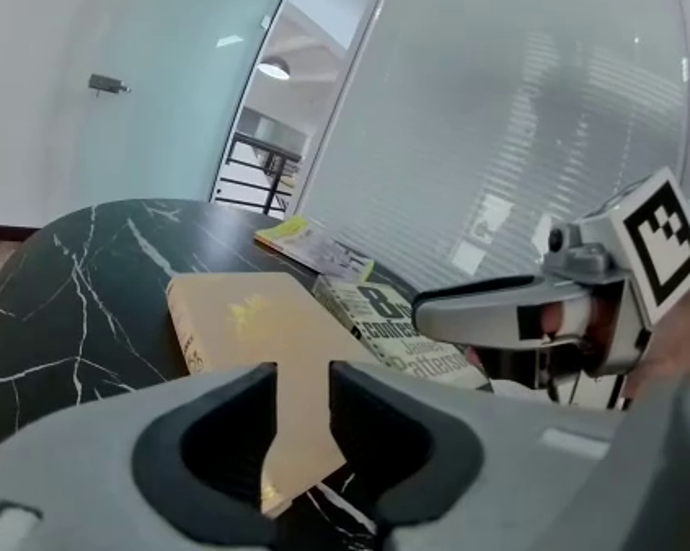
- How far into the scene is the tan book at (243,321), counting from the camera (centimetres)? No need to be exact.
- I'd say 21 centimetres.
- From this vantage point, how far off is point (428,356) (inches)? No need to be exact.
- Around 12 inches.
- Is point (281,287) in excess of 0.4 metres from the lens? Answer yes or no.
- No.
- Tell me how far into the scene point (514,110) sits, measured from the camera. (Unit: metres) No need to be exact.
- Its depth is about 0.50 metres.
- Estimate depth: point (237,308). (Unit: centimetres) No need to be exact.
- Roughly 22 centimetres from the viewpoint.
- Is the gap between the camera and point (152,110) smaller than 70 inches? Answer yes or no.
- Yes.
